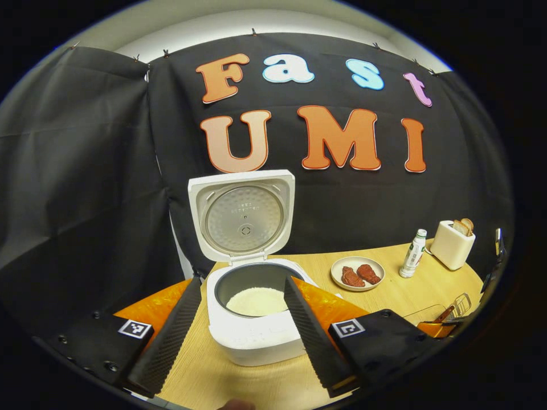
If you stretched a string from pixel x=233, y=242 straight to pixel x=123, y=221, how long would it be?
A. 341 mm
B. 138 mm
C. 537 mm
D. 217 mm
C. 537 mm
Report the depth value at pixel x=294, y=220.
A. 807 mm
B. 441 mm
A. 807 mm
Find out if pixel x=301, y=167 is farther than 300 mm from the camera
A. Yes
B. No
A. Yes
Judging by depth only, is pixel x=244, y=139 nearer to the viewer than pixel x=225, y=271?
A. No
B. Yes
A. No
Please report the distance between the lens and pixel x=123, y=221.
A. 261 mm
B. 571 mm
B. 571 mm
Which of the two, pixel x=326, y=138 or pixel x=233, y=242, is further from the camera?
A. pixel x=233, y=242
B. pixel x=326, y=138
B. pixel x=326, y=138
